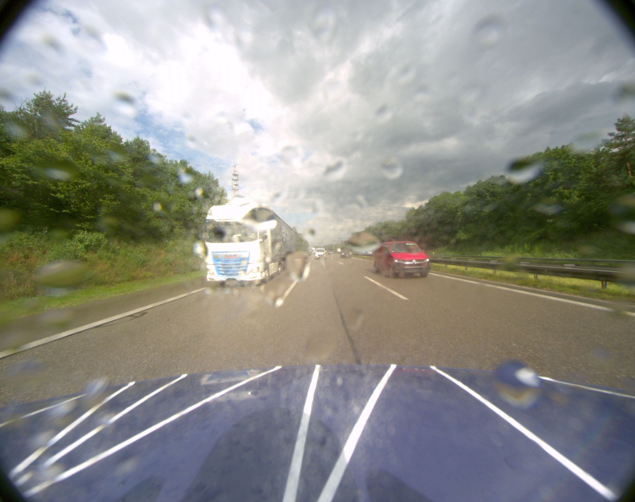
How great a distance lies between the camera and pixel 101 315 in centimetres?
655

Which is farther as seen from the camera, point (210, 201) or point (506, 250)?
point (506, 250)

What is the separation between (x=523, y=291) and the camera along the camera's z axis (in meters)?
7.78

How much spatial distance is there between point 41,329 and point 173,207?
23.4 meters

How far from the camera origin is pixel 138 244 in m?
18.4

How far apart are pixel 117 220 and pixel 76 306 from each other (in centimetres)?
1659

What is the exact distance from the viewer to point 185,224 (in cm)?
2709

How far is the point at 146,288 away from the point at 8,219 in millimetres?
9999

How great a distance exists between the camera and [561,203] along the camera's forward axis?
1344 inches

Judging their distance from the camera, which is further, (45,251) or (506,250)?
(506,250)

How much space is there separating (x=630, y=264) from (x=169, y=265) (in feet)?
141

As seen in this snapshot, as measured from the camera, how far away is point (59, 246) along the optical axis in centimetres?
1112

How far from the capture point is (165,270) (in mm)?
16616

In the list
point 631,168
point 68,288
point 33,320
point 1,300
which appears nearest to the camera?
point 33,320

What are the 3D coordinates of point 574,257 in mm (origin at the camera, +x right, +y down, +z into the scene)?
(31460, 538, 27418)

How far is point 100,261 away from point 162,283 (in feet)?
13.2

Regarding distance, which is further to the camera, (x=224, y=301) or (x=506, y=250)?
(x=506, y=250)

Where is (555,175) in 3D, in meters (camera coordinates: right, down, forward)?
(34.94, -11.48, 32.89)

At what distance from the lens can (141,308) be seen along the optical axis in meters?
7.08

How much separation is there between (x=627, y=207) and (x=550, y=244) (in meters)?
8.50

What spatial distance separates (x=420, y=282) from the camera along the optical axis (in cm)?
1023

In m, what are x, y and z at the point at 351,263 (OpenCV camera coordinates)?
(3.52, 1.12, 23.99)

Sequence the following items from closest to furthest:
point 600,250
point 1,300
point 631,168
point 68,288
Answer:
point 1,300
point 68,288
point 600,250
point 631,168
